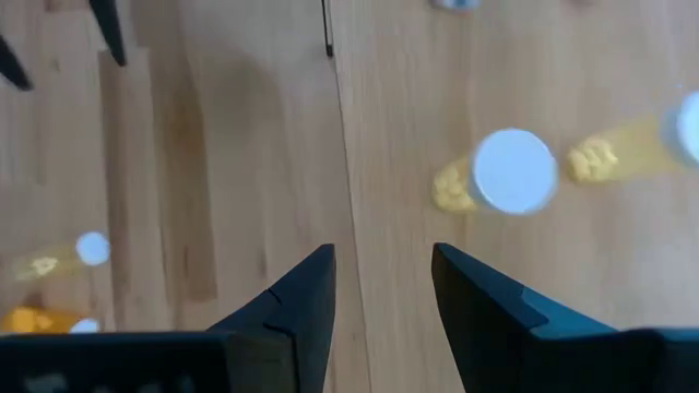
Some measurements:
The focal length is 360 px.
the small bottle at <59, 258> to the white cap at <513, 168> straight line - 357 millimetres
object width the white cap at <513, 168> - 27 millimetres
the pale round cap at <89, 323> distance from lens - 288 millimetres
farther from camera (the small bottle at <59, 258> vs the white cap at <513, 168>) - the small bottle
